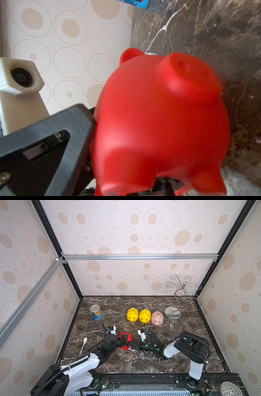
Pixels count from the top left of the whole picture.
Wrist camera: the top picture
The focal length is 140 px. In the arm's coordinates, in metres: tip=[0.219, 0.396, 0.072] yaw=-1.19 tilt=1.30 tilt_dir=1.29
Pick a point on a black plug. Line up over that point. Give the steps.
Black plug: at (177, 184)
Spot straight below the gripper: (150, 190)
Error right in the picture ≈ 0.010 m
Error up in the picture ≈ 0.004 m
Picture right, in the arm's axes = (cos(yaw), sin(yaw)) = (cos(-1.19), sin(-1.19)) = (0.372, -0.928)
Picture up, in the arm's axes = (-sin(yaw), cos(yaw)) = (0.928, 0.372)
Move = error right × picture right + error up × picture up = 0.010 × (0.372, -0.928) + 0.004 × (0.928, 0.372) = (0.007, -0.008) m
New position = tip + move = (0.219, 0.396) + (0.007, -0.008) = (0.226, 0.388) m
Distance to move = √(0.007² + (-0.008)²) = 0.011 m
Lined up before moving (within 0.02 m)? 0.011 < 0.02, so yes
